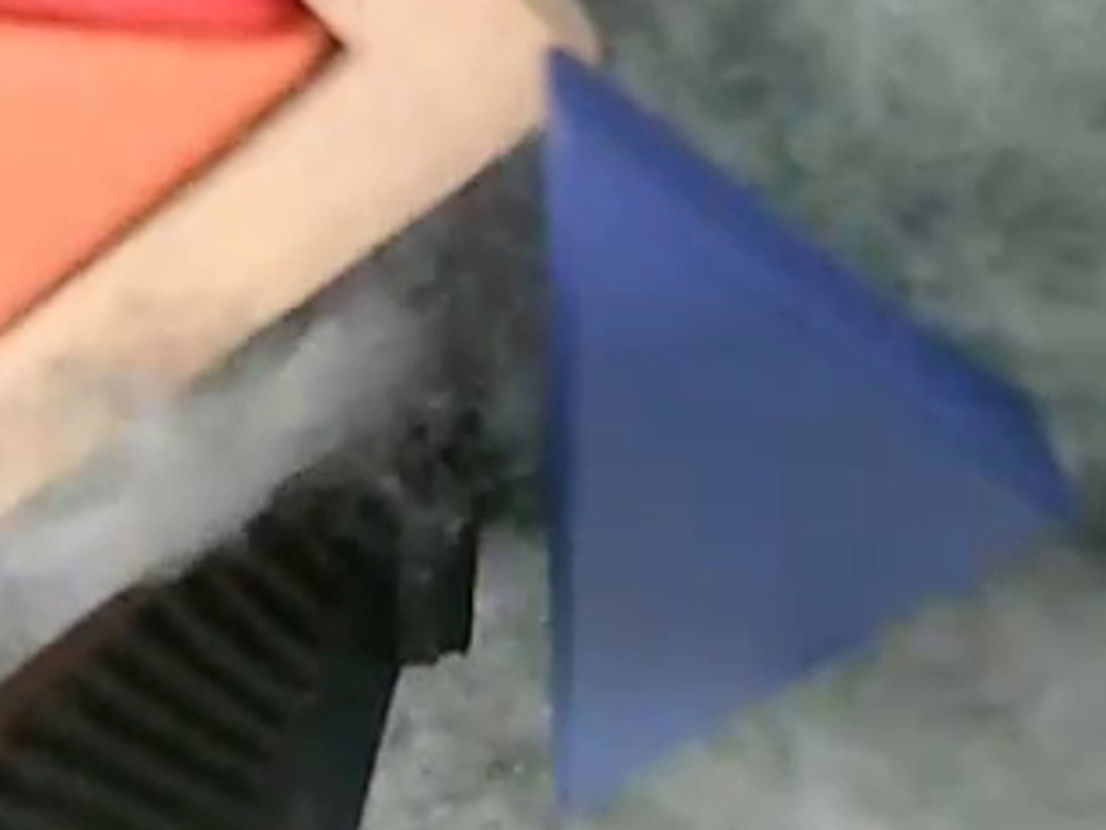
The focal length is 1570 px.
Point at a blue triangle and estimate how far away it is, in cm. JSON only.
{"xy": [757, 411], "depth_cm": 9.3}
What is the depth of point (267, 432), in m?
0.11
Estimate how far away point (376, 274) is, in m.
0.10
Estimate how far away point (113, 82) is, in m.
0.09
